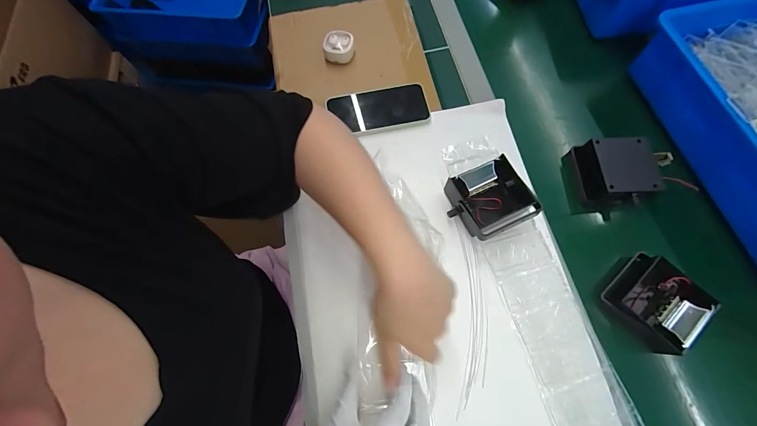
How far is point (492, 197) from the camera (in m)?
0.410
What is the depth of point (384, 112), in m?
0.491
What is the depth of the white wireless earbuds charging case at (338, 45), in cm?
54.0
